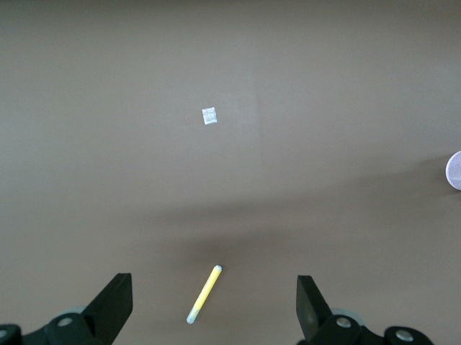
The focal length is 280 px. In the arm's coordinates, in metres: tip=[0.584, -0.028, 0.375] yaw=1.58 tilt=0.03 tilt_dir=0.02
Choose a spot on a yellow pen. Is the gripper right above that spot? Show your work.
Yellow pen: at (204, 293)
Where the gripper would land: (227, 185)
Gap right in the image ~ -0.050 m
Gap up in the image ~ -0.219 m
Image right, in the arm's axes = (cos(yaw), sin(yaw)) = (cos(1.58), sin(1.58)) = (-0.009, 1.000)
Image up, in the arm's axes = (-sin(yaw), cos(yaw)) = (-1.000, -0.009)
Move = gap right * image right + gap up * image up = -0.050 * (-0.009, 1.000) + (-0.219) * (-1.000, -0.009) = (0.219, -0.048) m
Target = tip + move = (0.584, -0.028) + (0.219, -0.048) = (0.803, -0.076) m
Distance to move = sqrt(0.219**2 + (-0.048)**2) = 0.224 m
Lined up (within 0.02 m)? 0.224 >= 0.02, so no
